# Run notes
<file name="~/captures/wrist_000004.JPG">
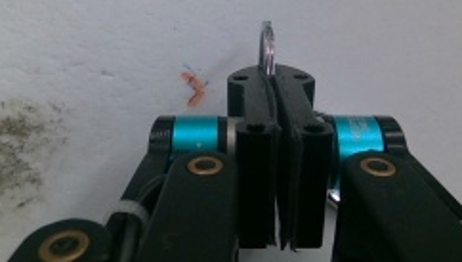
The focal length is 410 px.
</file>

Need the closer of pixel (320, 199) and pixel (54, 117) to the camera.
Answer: pixel (320, 199)
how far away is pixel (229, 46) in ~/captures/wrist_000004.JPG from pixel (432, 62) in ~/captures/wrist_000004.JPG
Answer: approximately 7.4 cm
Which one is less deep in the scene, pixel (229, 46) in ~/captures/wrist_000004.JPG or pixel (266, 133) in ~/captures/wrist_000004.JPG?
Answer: pixel (266, 133) in ~/captures/wrist_000004.JPG
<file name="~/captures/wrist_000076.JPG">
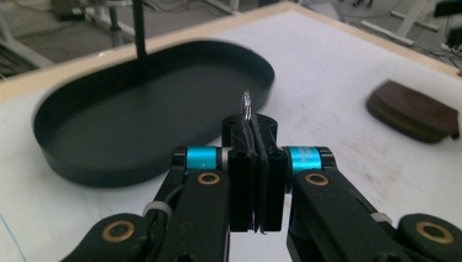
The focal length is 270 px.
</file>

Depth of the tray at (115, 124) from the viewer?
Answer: approximately 28.8 cm
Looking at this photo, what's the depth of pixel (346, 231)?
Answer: approximately 5.5 cm
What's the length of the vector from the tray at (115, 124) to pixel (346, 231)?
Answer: approximately 27.9 cm
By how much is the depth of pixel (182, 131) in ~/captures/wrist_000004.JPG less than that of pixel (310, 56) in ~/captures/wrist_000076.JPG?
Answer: 42.3 cm
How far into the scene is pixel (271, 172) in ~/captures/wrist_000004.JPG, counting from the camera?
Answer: approximately 8.2 cm
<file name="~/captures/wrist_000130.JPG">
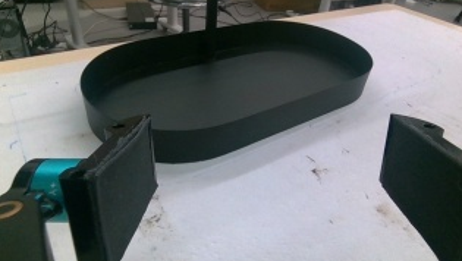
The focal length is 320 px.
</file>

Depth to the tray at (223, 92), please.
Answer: approximately 30.7 cm
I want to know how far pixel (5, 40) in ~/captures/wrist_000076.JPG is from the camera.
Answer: approximately 135.3 cm
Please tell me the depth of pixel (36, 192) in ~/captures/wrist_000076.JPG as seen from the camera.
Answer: approximately 21.9 cm
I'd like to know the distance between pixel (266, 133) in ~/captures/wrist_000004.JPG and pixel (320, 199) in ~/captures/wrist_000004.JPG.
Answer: approximately 1.7 cm
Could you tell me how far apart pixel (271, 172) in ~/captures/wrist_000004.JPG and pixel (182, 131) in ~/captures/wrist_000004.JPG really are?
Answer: approximately 2.0 cm
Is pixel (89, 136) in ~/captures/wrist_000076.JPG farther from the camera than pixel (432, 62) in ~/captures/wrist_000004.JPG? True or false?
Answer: true
